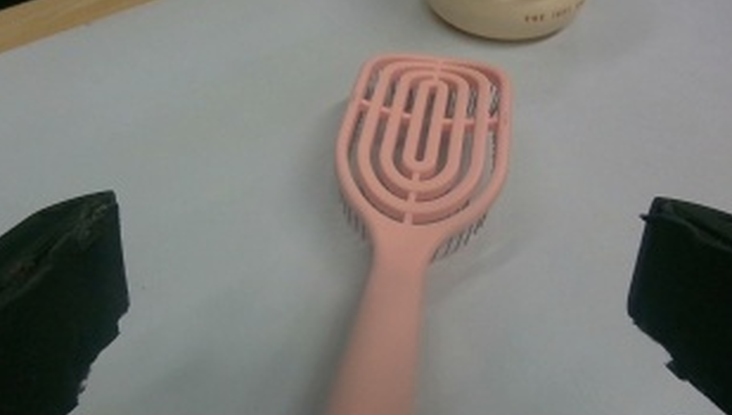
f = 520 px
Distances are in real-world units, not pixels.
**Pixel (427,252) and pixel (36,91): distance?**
Approx. 9.9 in.

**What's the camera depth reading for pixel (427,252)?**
Approx. 7.9 in.

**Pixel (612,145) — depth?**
Approx. 10.8 in.

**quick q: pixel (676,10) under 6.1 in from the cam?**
No.

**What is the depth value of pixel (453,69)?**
Approx. 10.3 in.

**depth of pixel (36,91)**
Approx. 11.4 in.

